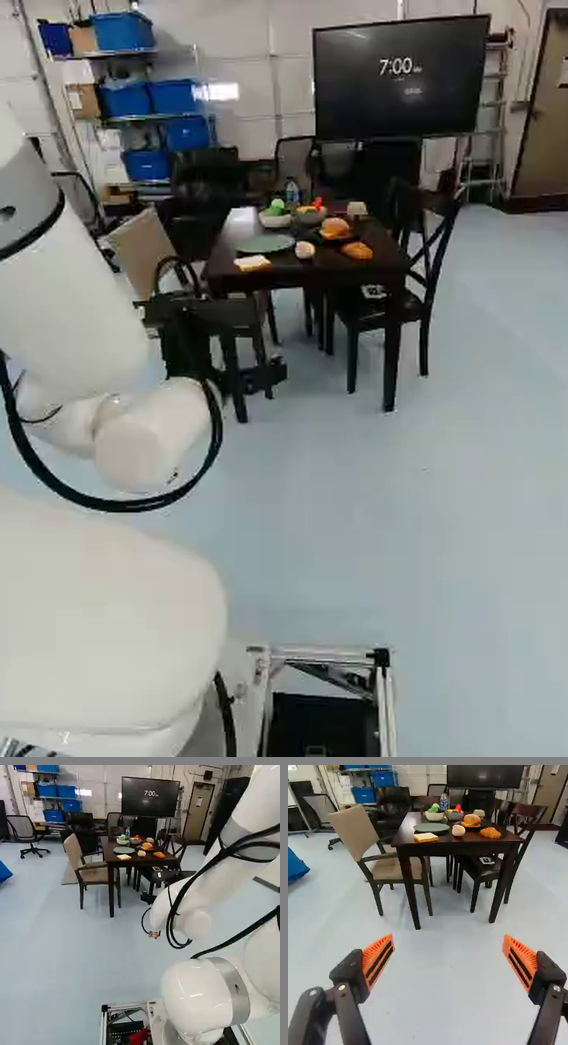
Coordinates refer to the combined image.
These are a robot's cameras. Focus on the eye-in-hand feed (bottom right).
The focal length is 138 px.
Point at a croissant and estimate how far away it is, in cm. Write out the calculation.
Pixel: (491, 833)
Opposite edges: (479, 832), (500, 832)
Size in the image = 500 - 479 = 21 px
Real size: about 12.8 cm
Distance from the camera = focal length * real size / size in the image = 138 * 12.8 / 21 = 84.1 cm
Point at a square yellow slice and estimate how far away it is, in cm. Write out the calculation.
Pixel: (426, 837)
Opposite edges: (413, 838), (437, 836)
Size in the image = sqrt((437 - 413)^2 + (838 - 836)^2) = 24 px
Real size: about 13.4 cm
Distance from the camera = focal length * real size / size in the image = 138 * 13.4 / 24 = 77.0 cm
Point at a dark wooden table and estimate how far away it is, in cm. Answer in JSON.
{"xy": [449, 848], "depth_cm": 79.7}
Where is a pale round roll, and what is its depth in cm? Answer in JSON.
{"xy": [459, 830], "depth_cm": 81.2}
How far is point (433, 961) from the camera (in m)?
1.01
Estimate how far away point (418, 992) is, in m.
0.86
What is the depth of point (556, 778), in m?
3.74
